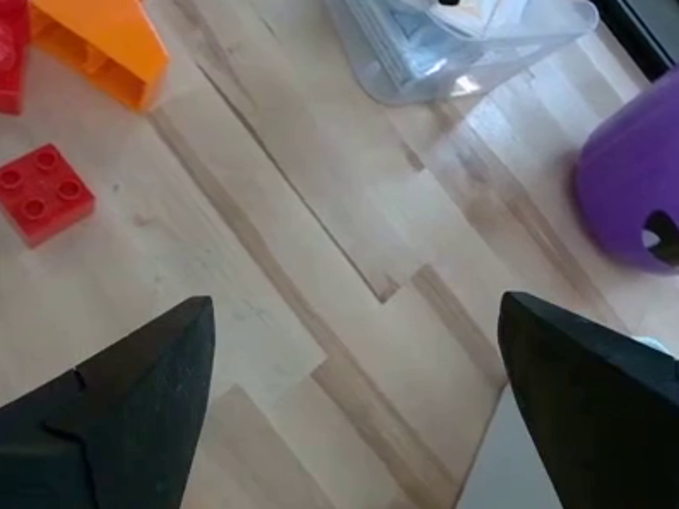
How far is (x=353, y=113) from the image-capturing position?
336 mm

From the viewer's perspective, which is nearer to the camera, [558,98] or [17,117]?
[17,117]

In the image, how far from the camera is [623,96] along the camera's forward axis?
0.469 m

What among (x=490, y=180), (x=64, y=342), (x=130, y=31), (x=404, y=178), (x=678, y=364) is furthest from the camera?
(x=490, y=180)

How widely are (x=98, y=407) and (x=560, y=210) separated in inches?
14.81

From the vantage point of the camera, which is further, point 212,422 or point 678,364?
point 212,422

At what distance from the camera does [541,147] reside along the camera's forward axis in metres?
0.403

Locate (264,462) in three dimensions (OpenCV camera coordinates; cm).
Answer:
(-3.4, 9.4, 25.5)

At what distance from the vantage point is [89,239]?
0.248m

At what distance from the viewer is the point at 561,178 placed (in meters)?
0.402

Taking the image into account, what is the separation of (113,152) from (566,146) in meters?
0.318

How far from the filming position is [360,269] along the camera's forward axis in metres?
0.307

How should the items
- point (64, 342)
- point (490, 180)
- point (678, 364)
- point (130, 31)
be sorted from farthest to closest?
point (490, 180) > point (130, 31) > point (64, 342) > point (678, 364)

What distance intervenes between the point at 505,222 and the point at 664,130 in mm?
103

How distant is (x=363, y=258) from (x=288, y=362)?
73 mm

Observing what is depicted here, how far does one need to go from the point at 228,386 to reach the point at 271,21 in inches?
8.44

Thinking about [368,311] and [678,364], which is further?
[368,311]

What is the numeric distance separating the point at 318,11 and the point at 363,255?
0.533 ft

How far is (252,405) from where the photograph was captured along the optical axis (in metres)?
0.260

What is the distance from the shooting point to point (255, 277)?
0.279m

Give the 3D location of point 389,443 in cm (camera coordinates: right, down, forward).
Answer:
(2.5, 9.5, 28.5)

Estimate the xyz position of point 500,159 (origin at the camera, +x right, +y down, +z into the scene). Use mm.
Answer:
(109, -65, 381)

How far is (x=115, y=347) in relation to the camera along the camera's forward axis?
0.082 meters
